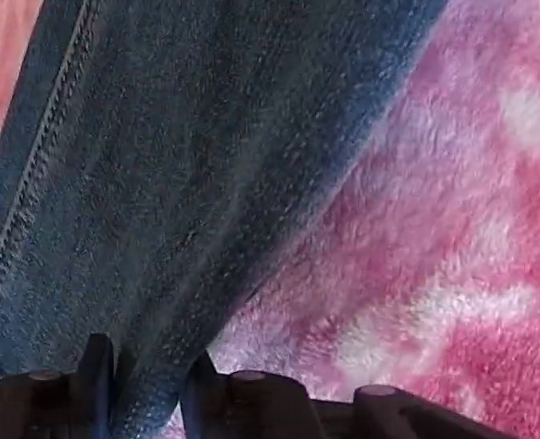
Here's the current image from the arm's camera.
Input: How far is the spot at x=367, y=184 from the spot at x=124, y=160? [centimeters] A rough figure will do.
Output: 8
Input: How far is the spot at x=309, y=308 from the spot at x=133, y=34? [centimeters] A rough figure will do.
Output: 10
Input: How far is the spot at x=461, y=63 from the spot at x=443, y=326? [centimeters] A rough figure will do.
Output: 6
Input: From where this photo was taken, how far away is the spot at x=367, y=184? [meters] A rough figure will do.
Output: 0.14
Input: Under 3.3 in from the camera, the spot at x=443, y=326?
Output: no
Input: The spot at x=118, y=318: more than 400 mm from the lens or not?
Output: no
